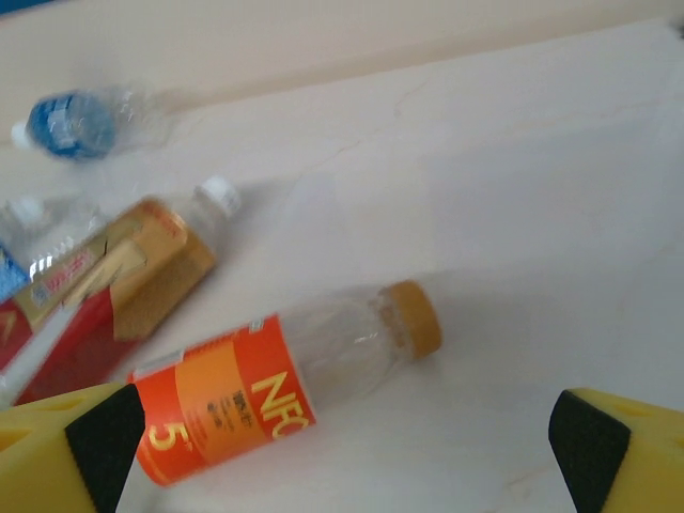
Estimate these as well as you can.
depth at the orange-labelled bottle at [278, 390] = 18 centimeters
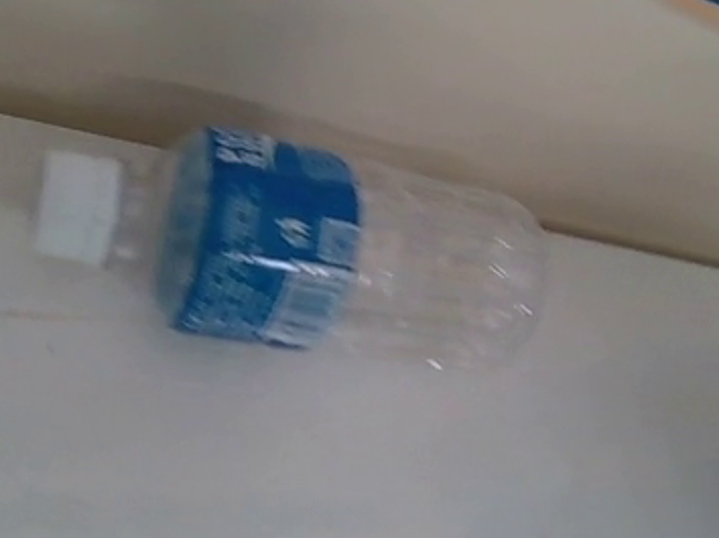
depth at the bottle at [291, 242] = 22 centimeters
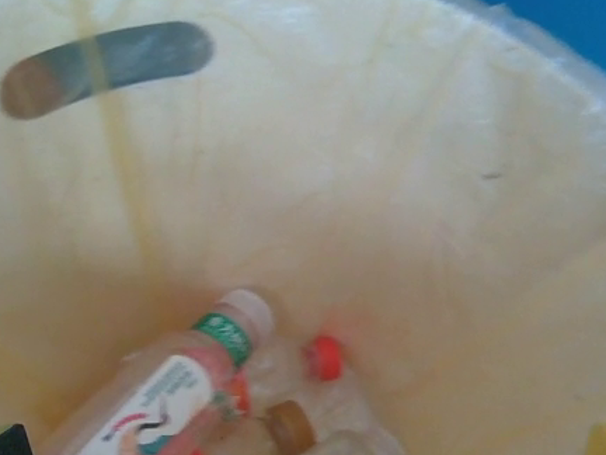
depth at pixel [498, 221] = 24 centimeters
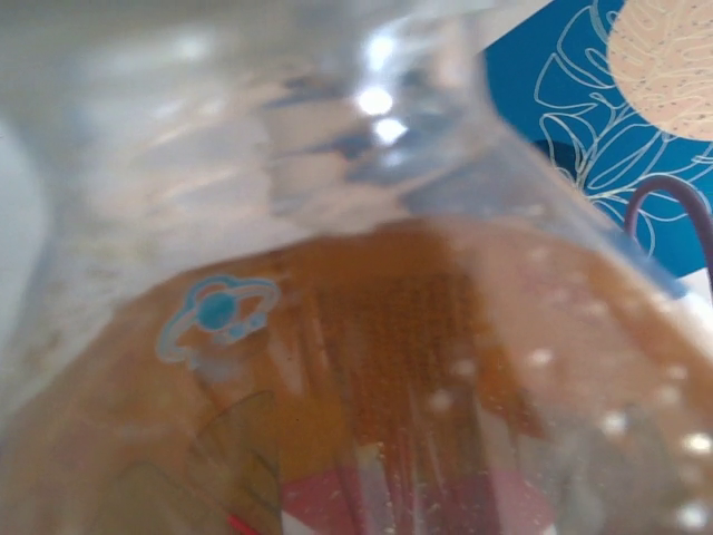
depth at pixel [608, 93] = 57 centimeters
